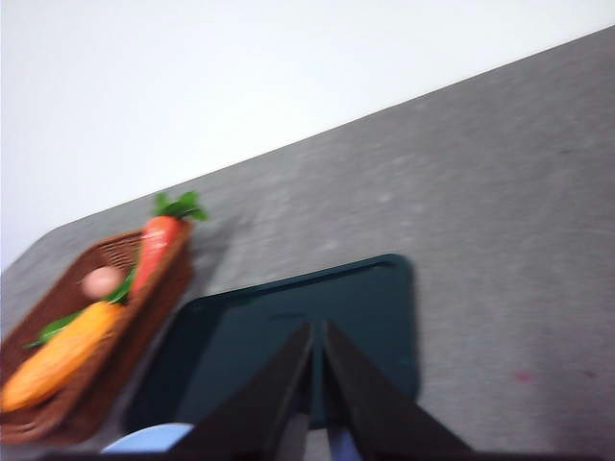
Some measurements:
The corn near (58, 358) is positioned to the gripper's left.
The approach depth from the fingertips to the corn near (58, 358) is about 26.0 centimeters.
